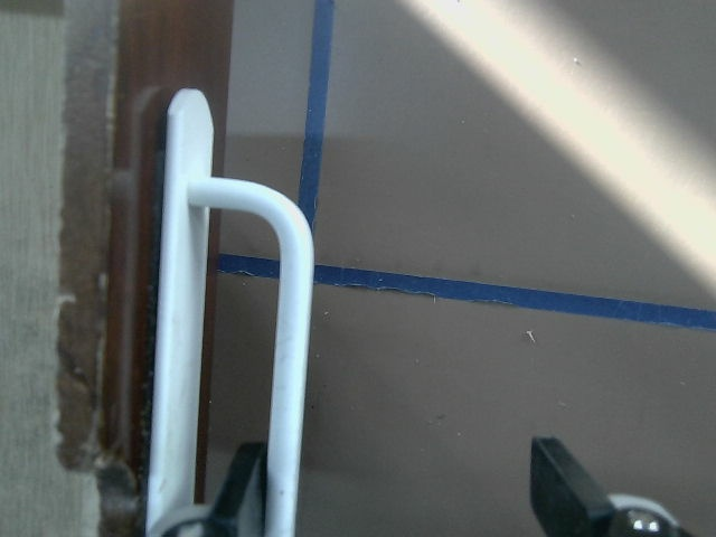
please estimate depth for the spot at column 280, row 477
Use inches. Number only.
5.3
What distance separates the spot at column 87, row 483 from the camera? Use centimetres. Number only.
11.3
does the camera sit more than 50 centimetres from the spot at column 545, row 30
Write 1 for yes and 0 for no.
0
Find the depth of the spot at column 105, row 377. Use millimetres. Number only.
112
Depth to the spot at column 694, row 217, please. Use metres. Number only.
0.255
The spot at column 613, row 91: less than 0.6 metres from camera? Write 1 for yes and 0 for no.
1
